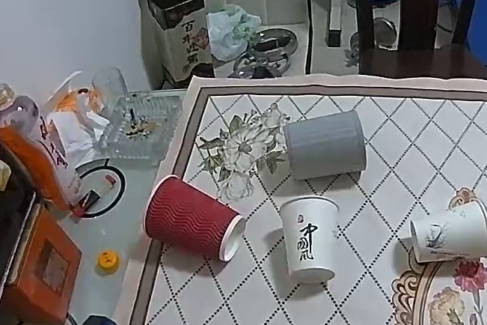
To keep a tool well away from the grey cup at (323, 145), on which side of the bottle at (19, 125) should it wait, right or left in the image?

left

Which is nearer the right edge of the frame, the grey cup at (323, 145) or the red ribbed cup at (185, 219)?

the grey cup

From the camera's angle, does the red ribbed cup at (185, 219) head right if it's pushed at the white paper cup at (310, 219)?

yes

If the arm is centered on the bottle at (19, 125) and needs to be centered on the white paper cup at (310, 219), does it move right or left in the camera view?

right

